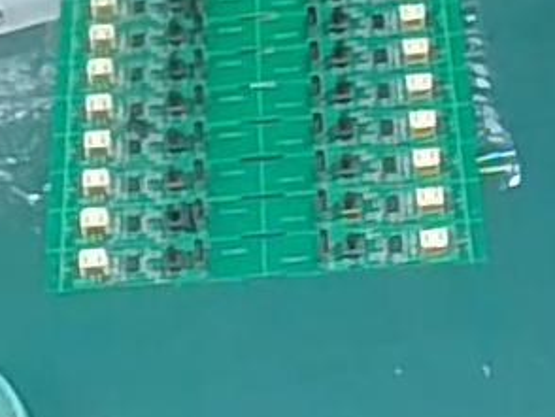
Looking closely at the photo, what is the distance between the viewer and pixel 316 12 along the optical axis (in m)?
0.40

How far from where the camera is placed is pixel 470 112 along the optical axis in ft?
1.24

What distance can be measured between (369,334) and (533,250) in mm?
57

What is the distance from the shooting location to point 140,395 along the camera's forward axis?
0.34 m

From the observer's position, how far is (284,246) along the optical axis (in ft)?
1.18

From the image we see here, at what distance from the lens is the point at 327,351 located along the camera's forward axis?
1.124 ft

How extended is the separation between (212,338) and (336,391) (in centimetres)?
4.2

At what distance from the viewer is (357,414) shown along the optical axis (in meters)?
0.33

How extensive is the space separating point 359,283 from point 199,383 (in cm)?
5.7

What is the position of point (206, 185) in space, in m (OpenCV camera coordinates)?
(-0.022, -0.007, 0.372)

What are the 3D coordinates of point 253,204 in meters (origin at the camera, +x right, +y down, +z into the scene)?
(-0.007, -0.001, 0.369)

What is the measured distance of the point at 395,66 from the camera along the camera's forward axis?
38.6 cm

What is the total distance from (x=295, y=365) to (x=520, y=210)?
0.279 ft

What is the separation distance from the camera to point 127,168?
37.8 cm

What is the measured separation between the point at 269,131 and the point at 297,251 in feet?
0.15

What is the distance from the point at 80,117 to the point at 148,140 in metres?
0.02

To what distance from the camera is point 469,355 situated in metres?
0.34

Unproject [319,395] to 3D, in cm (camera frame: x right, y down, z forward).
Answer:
(1.2, 5.4, 33.6)
